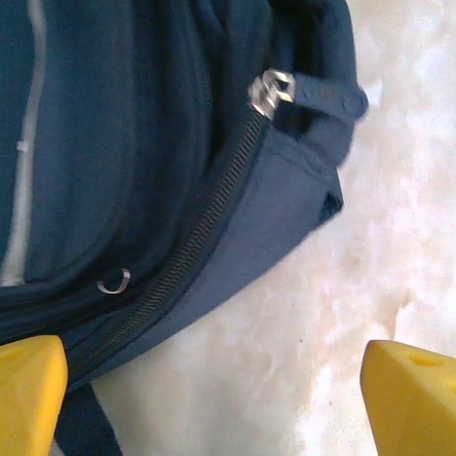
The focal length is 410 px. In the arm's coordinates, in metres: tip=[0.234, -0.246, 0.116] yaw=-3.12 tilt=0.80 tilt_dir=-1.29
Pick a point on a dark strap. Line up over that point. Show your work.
Dark strap: at (85, 432)
Going straight down, the gripper lands at: (268, 351)
Error right in the picture ≈ -0.084 m
Error up in the picture ≈ -0.036 m
Picture right, in the arm's axes = (cos(yaw), sin(yaw)) = (cos(-3.12), sin(-3.12)) = (-1.000, -0.022)
Picture up, in the arm's axes = (-sin(yaw), cos(yaw)) = (0.022, -1.000)
Move = error right × picture right + error up × picture up = -0.084 × (-1.000, -0.022) + (-0.036) × (0.022, -1.000) = (0.083, 0.038) m
Target = tip + move = (0.234, -0.246) + (0.083, 0.038) = (0.317, -0.208) m
Distance to move = √(0.083² + 0.038²) = 0.091 m
Lined up before the move (within 0.02 m)? 0.091 ≥ 0.02, so no
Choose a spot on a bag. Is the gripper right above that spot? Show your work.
Bag: at (119, 138)
Going straight down, the gripper lands at: (268, 351)
Error right in the picture ≈ -0.049 m
Error up in the picture ≈ 0.083 m
Picture right, in the arm's axes = (cos(yaw), sin(yaw)) = (cos(-3.12), sin(-3.12)) = (-1.000, -0.022)
Picture up, in the arm's axes = (-sin(yaw), cos(yaw)) = (0.022, -1.000)
Move = error right × picture right + error up × picture up = -0.049 × (-1.000, -0.022) + 0.083 × (0.022, -1.000) = (0.051, -0.082) m
Target = tip + move = (0.234, -0.246) + (0.051, -0.082) = (0.285, -0.328) m
Distance to move = √(0.051² + (-0.082)²) = 0.097 m
Lined up (within 0.02 m)? 0.097 ≥ 0.02, so no
